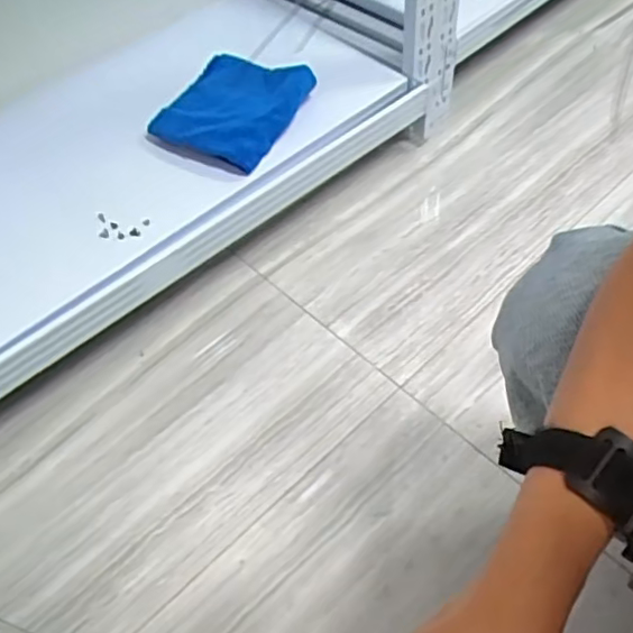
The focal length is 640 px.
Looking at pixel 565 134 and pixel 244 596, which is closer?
pixel 244 596

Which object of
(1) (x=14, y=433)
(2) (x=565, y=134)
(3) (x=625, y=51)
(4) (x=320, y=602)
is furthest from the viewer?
(3) (x=625, y=51)

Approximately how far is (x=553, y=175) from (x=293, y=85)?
0.42 metres

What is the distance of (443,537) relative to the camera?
2.224 ft

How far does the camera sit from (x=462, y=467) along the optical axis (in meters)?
0.72

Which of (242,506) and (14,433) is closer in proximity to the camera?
(242,506)

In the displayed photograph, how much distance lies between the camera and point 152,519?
2.336 feet

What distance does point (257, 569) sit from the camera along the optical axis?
0.67 metres

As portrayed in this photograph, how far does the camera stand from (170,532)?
70.2cm

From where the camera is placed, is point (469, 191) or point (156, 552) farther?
point (469, 191)

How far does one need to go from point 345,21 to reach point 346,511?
83.3 cm

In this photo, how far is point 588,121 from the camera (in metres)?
1.07

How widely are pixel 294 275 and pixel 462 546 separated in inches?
16.53

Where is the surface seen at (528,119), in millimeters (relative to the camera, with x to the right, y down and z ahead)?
(355, -330, 1077)

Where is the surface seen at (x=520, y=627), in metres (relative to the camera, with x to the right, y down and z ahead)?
(0.089, 0.136, 0.280)

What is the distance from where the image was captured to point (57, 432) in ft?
2.58

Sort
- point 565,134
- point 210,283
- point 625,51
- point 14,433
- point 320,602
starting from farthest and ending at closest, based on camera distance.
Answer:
point 625,51, point 565,134, point 210,283, point 14,433, point 320,602

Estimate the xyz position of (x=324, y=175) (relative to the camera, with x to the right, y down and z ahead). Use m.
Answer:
(0.012, -0.202, 0.923)

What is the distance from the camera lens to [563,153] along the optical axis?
1015mm

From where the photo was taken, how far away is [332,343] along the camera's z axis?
838 millimetres

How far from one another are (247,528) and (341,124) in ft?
1.84

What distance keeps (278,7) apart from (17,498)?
905mm

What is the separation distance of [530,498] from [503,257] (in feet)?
2.09
